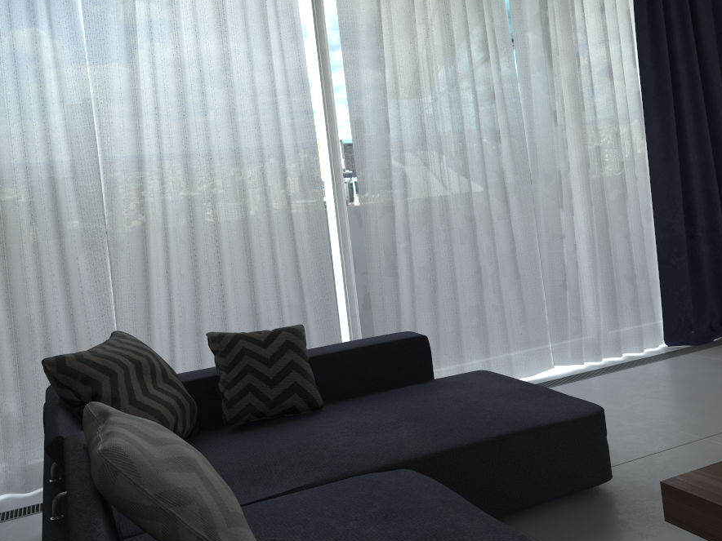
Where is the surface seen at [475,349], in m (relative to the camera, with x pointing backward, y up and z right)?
(-4.16, -0.44, 0.64)

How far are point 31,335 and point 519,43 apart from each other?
3084 millimetres

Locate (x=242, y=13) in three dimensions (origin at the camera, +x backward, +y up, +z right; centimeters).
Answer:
(-357, 131, -60)

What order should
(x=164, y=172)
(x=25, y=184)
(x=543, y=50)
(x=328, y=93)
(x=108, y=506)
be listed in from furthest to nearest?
1. (x=543, y=50)
2. (x=328, y=93)
3. (x=164, y=172)
4. (x=25, y=184)
5. (x=108, y=506)

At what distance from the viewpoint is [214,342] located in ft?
9.67

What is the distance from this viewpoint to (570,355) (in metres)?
4.43

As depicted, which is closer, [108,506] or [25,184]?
[108,506]

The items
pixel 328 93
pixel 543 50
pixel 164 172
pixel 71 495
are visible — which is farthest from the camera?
pixel 543 50

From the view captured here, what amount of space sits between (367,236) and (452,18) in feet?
4.54

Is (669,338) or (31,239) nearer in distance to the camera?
(31,239)

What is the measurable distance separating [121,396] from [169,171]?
1.44m

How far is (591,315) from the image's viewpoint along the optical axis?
4.47 m

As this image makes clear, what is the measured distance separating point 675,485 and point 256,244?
2335 mm

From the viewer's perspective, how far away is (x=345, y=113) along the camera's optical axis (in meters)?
4.01

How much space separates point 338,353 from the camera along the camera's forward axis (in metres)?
3.16

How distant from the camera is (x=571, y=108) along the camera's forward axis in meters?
4.38

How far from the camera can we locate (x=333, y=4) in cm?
395

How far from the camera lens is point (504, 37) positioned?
4149 millimetres

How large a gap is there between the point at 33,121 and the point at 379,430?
2.11 m

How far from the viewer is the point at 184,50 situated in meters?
3.48

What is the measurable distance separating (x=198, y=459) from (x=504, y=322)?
9.09 feet

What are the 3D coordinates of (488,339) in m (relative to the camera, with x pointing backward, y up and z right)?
(-4.15, -0.38, 0.72)

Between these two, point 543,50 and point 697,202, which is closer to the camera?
point 543,50
